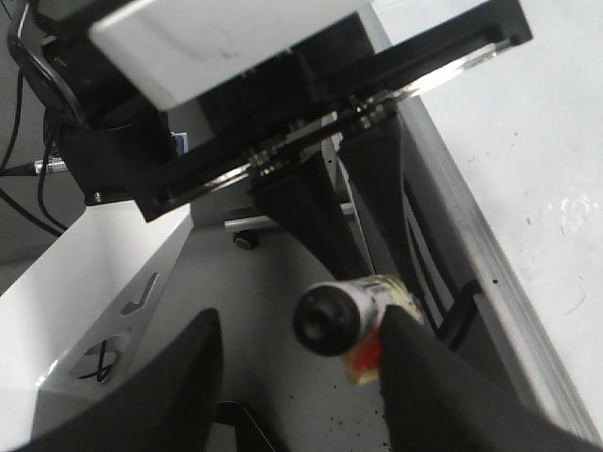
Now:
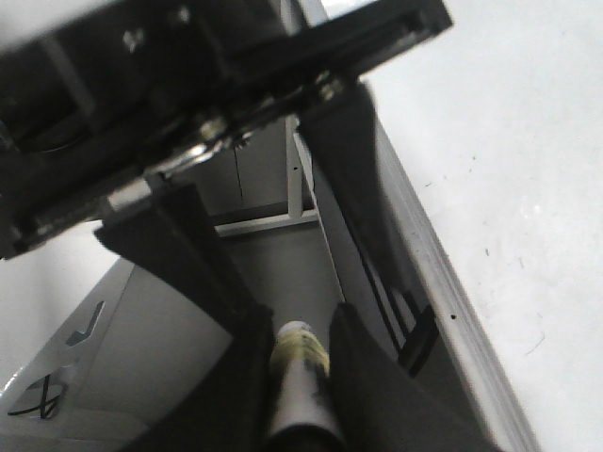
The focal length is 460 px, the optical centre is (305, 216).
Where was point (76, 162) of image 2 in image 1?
moved
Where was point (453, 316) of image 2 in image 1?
[495, 281]
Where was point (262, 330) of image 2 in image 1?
on the gripper
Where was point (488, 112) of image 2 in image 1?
[530, 89]
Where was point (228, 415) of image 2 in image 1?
on the gripper
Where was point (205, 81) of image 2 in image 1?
moved
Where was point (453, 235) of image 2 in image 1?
[495, 207]
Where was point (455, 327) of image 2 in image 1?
[497, 290]
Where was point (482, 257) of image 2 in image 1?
[524, 226]
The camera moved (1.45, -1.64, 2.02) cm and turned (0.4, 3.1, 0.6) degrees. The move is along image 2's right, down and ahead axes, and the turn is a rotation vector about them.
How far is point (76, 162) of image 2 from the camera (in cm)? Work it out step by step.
Same point in image 1: it moved, so can't triangulate
Depth by eye ≈ 13.0 cm
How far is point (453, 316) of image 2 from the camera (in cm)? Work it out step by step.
Same point in image 1: (495, 281)
Lens distortion: small
With the camera's turn undone = (495, 281) rotated by (-0.4, -3.1, -0.6) degrees = (467, 281)
Disparity in y = 281 - 316 = -35 px
Pixels from centre = 281 - 216 = 65 px
Depth = (focal length × move down - pixels from centre × move ahead) / disparity = (460 × (-1.64) - 65 × 2.02) / (-35) = (-754.4 - 131.3) / (-35) = -885.7 / (-35) = 25.3 cm
